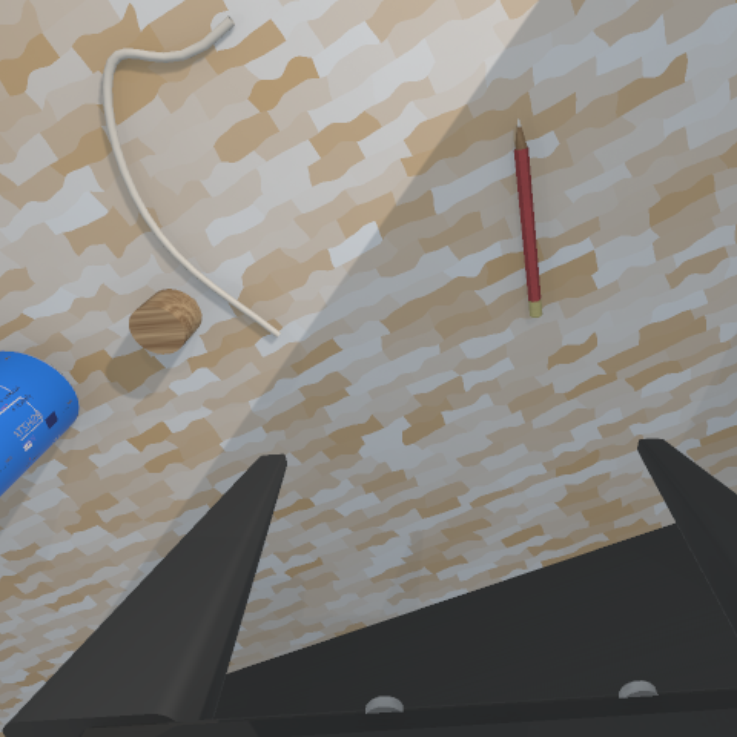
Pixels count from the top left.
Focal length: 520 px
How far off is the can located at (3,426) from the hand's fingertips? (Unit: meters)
Around 0.295 m to the can located at (3,426).

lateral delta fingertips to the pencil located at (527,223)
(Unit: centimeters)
Best guess: 5.0 cm right.

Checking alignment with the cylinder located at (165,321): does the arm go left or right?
Should be left.

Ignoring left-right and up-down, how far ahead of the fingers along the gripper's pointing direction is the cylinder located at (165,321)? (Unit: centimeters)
Looks like 16.8 cm.

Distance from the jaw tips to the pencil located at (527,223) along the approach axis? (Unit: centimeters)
Roughly 17.7 cm ahead of the tips.

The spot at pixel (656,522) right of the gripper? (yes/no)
yes

